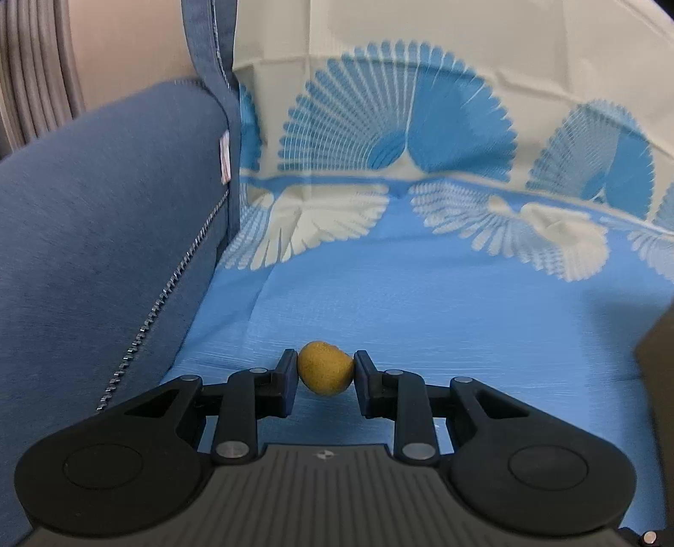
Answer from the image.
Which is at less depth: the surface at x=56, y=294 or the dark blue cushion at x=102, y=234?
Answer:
The surface at x=56, y=294 is nearer the lens.
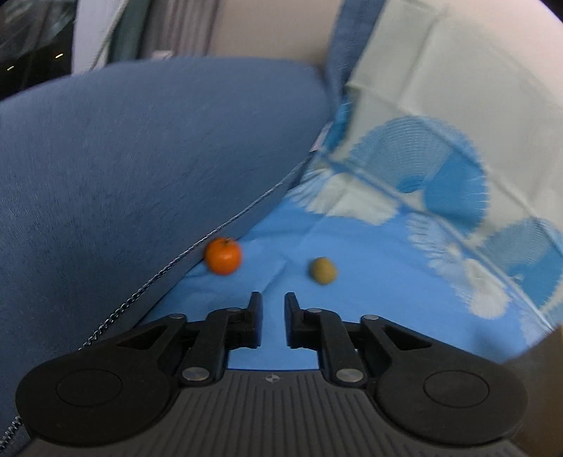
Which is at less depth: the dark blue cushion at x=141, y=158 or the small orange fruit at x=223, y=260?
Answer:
The dark blue cushion is nearer the lens.
